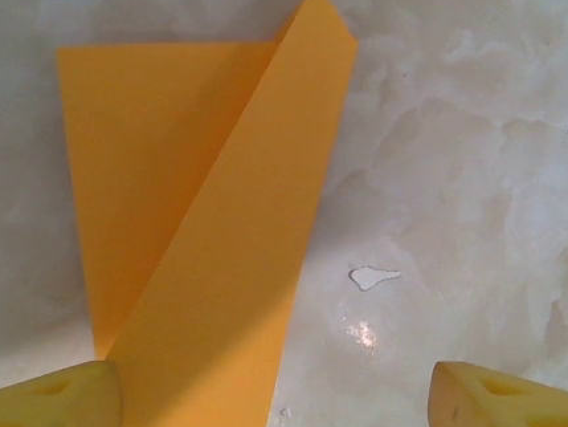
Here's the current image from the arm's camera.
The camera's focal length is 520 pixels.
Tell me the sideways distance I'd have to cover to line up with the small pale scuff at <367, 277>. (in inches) For the small pale scuff at <367, 277>: 1.0 in right.
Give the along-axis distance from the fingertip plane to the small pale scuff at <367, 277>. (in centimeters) About 5.6 cm along the axis.
